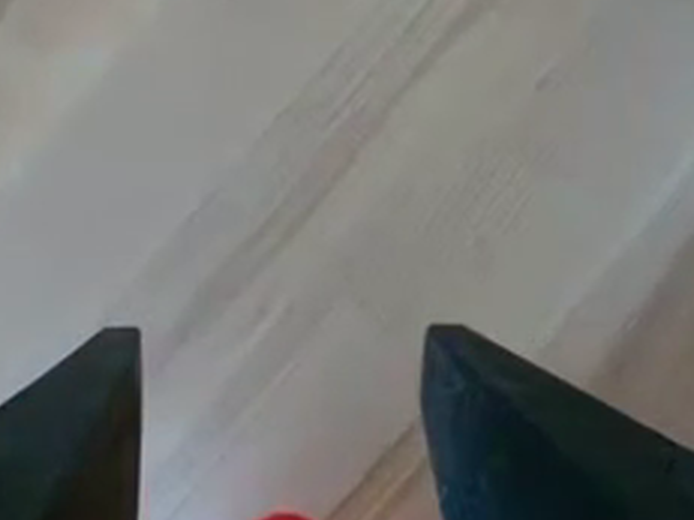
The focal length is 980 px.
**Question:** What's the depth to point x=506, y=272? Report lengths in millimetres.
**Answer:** I'd say 253 mm.

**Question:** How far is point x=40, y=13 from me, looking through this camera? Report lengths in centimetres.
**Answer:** It's roughly 27 cm from the lens.

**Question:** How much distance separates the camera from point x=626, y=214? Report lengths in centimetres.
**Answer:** Somewhere near 25 cm.

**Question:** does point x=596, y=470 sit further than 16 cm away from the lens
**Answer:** nope

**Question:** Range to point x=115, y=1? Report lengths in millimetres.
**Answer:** About 266 mm from the camera.

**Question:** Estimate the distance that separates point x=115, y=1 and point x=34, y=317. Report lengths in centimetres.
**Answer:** Close to 9 cm.

